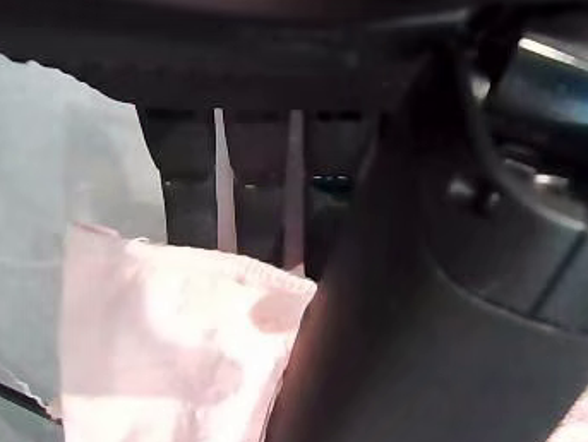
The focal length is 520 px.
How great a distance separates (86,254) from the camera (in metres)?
0.161

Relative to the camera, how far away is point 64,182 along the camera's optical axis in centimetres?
25.4

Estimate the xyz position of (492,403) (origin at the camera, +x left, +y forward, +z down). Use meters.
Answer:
(-0.025, 0.061, 0.023)

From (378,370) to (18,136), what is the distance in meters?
0.248

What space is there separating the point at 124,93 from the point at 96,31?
1.9cm

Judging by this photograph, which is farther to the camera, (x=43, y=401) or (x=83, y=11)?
(x=43, y=401)

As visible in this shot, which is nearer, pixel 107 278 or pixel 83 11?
pixel 83 11

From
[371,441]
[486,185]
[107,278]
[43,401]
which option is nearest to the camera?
[486,185]

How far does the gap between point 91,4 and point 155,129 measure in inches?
3.14

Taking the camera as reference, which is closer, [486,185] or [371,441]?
[486,185]

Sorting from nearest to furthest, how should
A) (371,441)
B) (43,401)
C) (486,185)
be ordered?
(486,185), (371,441), (43,401)

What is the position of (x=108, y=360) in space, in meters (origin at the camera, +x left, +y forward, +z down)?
(0.054, 0.156, 0.042)

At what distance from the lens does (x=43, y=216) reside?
0.276 meters

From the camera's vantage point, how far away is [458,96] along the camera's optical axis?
0.178 ft

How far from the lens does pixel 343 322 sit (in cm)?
7.2

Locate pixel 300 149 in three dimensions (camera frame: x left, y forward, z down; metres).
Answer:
(-0.002, 0.142, -0.020)

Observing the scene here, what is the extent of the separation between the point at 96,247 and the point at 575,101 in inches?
5.52

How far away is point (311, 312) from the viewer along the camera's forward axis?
8.2 centimetres

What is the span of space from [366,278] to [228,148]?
88 mm

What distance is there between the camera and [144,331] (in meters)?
0.151

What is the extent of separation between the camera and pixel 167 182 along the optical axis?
0.151 metres

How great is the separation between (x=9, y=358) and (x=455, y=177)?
393mm

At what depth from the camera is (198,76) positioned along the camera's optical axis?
0.071 metres
